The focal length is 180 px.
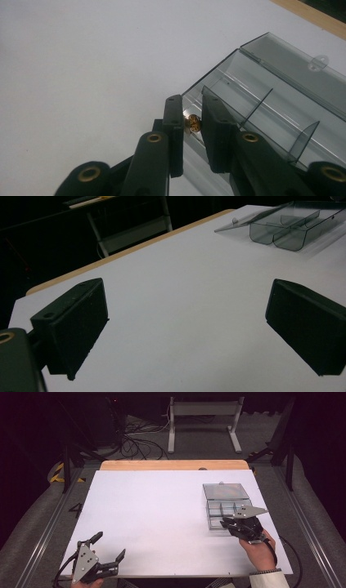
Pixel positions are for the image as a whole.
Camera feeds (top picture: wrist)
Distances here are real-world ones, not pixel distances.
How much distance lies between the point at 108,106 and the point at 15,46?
0.168 meters

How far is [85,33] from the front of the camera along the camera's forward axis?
10.56 inches

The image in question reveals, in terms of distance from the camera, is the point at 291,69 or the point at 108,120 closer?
the point at 108,120

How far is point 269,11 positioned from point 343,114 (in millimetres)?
241

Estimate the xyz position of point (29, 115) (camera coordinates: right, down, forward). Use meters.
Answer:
(-0.159, 0.020, 0.195)

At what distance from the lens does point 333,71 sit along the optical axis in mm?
265

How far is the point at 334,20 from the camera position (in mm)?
365

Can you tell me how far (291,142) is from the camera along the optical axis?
7.97 inches

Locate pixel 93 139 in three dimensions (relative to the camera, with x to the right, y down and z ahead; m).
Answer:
(-0.083, 0.044, 0.188)

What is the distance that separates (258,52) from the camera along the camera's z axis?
0.276 metres

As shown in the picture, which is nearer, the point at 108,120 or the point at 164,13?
the point at 108,120

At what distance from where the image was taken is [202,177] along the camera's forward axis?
0.177m

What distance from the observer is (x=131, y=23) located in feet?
0.949

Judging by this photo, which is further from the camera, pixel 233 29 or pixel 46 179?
pixel 233 29

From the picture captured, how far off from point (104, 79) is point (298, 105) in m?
0.236

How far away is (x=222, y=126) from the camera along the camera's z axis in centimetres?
6.6

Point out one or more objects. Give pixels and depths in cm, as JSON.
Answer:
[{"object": "box", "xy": [261, 101], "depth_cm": 21.9}]

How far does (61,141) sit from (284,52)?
329 millimetres
